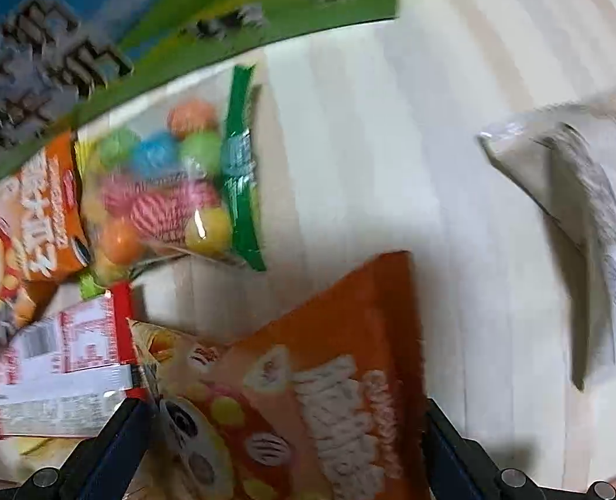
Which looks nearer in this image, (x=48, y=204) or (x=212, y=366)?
(x=212, y=366)

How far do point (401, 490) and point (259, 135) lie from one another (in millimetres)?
117

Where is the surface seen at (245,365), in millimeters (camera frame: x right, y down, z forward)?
(-17, 31, 92)

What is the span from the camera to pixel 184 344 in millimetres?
101

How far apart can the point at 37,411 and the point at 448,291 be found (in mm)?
165

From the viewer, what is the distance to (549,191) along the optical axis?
0.313 ft

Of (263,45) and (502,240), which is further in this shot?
(263,45)

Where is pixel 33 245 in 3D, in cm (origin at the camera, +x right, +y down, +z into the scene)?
(-11.7, -0.7, 12.3)

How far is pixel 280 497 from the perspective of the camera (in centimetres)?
9.2

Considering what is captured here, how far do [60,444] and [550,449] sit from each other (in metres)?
0.182

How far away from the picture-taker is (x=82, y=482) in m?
0.055

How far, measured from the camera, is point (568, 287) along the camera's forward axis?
3.57 inches

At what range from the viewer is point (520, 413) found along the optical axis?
8.8 cm

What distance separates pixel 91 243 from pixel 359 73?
11.3 cm

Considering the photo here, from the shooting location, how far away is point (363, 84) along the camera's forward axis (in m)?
0.110

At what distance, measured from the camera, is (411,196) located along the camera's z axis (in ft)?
0.335

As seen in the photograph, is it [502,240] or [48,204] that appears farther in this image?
[48,204]

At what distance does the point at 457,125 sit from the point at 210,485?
141 millimetres

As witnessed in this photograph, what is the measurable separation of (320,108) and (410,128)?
0.095 ft

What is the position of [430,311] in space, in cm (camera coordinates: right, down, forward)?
(3.5, 1.7, 9.8)

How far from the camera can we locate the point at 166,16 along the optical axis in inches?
4.24
